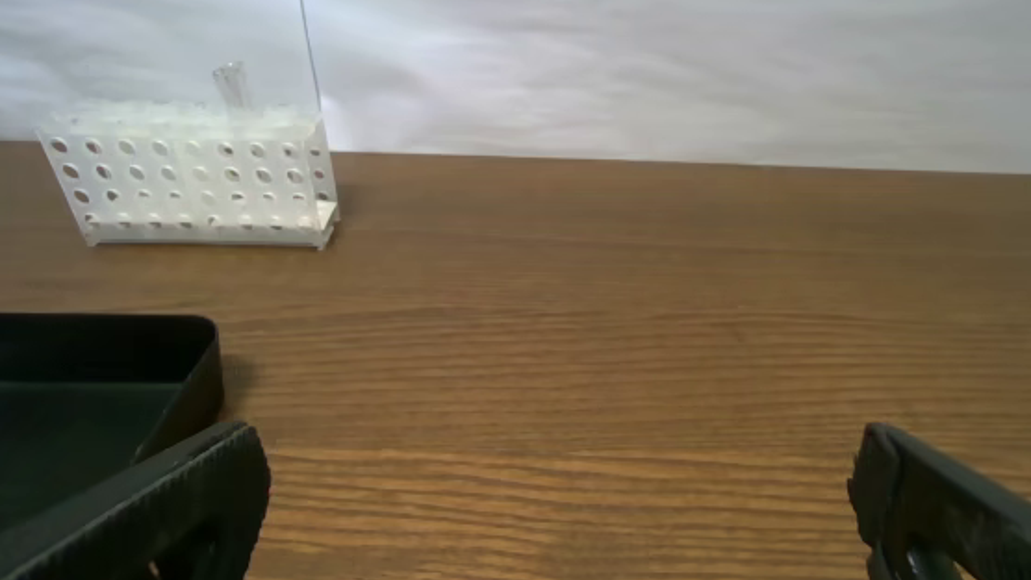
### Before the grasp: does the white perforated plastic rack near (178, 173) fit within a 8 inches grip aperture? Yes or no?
yes

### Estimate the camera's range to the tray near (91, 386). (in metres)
0.332 metres

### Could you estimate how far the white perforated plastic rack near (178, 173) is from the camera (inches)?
16.9 inches

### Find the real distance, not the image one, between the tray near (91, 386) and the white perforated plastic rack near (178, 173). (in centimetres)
16.6 centimetres

